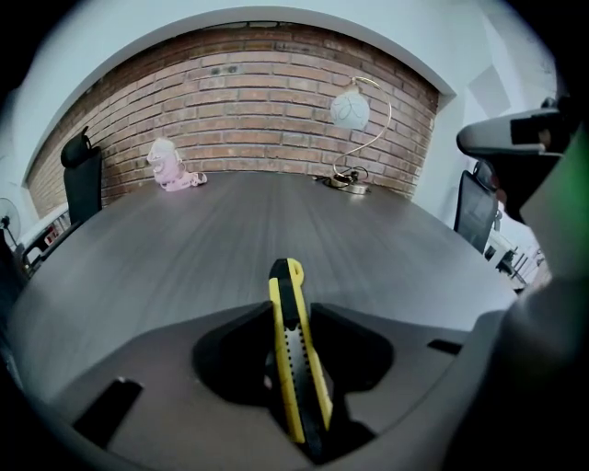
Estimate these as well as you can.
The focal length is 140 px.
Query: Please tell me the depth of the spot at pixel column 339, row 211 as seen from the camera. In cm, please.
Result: The camera is 30 cm from the spot at pixel column 339, row 211.
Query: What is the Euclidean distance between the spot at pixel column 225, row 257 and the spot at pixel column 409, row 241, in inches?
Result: Roughly 12 in.
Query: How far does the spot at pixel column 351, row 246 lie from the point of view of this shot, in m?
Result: Roughly 0.20 m from the viewpoint.
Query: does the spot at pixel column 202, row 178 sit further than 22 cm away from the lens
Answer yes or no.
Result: yes
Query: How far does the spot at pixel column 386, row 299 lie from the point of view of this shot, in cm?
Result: Somewhere near 12 cm.
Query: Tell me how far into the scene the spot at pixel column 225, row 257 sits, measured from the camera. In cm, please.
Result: That's 15 cm.
